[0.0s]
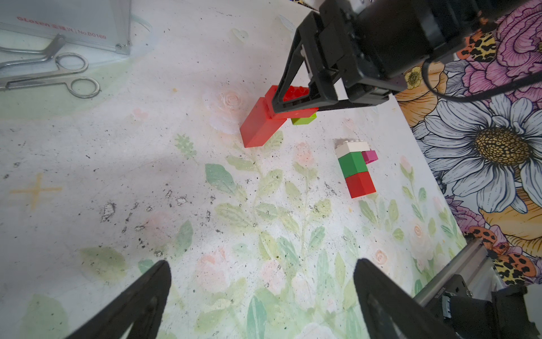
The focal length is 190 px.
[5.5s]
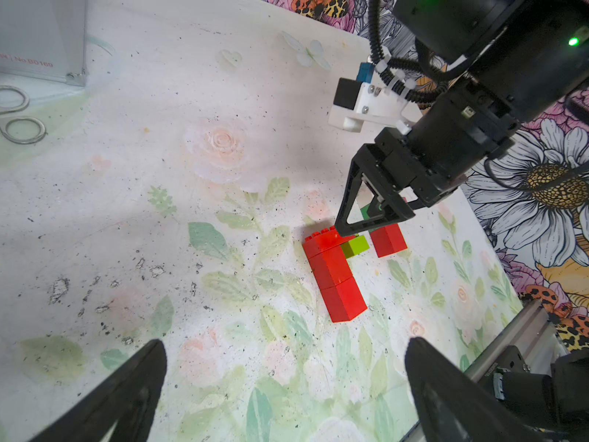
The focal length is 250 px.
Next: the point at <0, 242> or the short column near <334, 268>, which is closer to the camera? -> the point at <0, 242>
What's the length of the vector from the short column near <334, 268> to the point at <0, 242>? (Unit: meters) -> 0.296m
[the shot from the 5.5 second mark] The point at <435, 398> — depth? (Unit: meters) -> 0.086m
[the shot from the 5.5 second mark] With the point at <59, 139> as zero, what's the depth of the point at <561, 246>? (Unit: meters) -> 0.319m
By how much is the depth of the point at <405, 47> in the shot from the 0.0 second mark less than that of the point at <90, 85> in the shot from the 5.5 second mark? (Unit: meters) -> 0.128m
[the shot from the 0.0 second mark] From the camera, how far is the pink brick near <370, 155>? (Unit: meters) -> 0.383m
